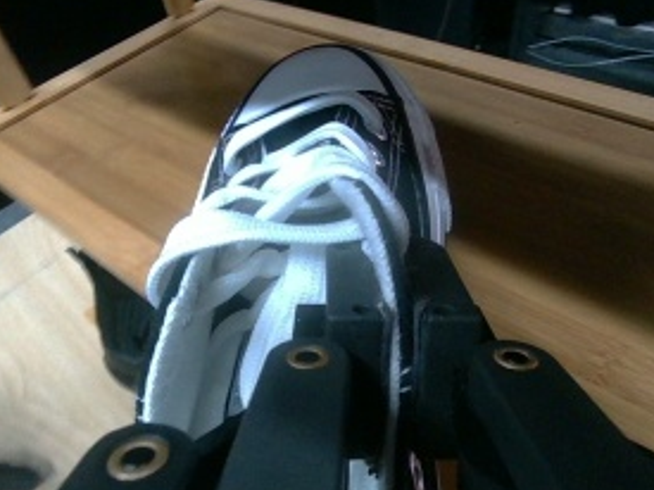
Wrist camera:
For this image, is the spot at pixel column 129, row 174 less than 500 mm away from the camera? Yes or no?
Yes
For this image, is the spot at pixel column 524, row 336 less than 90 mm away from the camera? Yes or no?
No
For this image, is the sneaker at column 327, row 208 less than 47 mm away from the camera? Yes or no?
No
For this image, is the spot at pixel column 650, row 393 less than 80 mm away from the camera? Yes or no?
No
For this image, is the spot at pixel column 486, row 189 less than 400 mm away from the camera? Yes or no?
Yes
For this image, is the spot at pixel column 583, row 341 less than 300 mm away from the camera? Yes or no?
Yes
